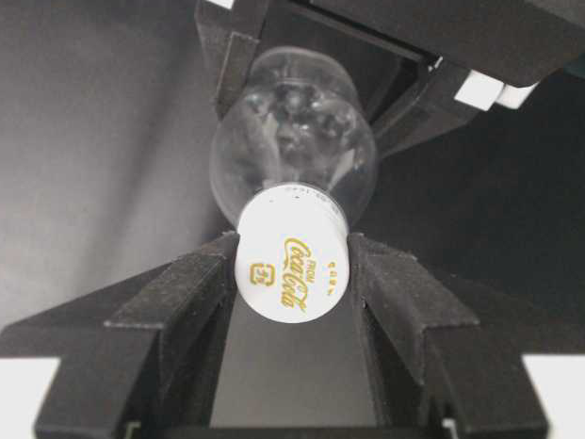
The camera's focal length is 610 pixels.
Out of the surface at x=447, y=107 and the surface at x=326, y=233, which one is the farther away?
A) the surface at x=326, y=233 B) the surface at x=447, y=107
B
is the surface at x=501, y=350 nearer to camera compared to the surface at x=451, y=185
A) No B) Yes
B
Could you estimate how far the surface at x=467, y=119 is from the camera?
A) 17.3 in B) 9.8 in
B
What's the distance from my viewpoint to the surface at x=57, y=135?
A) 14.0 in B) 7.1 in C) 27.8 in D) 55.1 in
A
